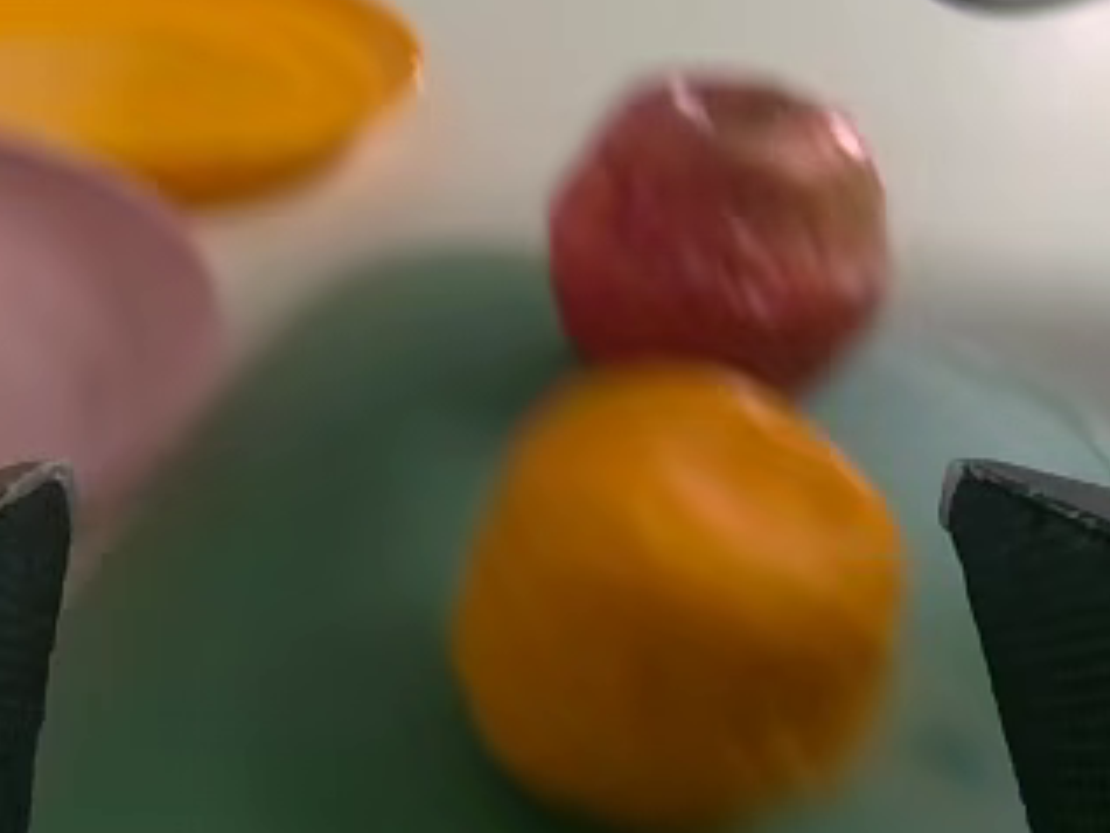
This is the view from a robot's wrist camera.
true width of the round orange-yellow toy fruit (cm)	6
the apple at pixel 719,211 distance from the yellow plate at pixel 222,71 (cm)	23
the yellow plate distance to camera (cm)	46
